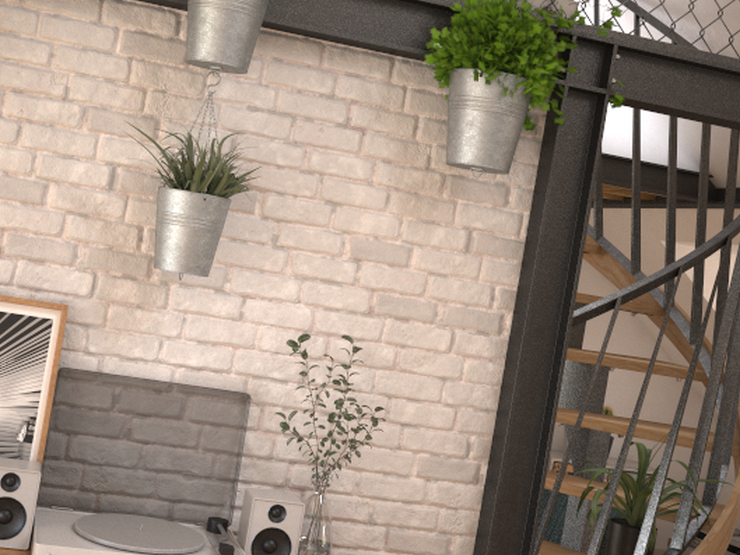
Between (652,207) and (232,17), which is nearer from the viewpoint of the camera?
(232,17)

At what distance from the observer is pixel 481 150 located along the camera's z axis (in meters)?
3.21

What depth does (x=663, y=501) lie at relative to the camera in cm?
421

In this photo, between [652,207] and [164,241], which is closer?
[164,241]

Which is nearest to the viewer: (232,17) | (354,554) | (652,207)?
(232,17)

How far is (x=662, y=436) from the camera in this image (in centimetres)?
464

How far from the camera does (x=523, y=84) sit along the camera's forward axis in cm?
316

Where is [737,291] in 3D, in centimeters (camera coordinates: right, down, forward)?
(124, 5, 421)

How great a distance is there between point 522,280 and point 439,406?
42cm

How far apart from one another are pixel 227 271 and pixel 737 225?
177 centimetres

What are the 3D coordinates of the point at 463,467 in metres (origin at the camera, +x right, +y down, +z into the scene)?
(0.26, 0.53, 3.52)

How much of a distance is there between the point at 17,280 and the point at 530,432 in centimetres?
147

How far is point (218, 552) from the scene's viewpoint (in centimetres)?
302

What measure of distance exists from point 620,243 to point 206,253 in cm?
539

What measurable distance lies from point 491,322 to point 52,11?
146 cm

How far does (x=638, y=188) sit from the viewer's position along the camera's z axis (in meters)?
5.51

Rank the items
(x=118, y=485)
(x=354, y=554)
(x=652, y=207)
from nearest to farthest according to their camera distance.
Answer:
(x=118, y=485)
(x=354, y=554)
(x=652, y=207)

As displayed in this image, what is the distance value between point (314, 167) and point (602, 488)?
6.12ft

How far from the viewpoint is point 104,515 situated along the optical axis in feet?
10.3

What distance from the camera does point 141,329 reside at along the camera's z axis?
3.26 m

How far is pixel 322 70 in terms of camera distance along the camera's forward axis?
3.35 meters

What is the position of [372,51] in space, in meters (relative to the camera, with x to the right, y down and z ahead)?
(0.01, -0.62, 3.38)

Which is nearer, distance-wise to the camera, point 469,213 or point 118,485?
point 118,485
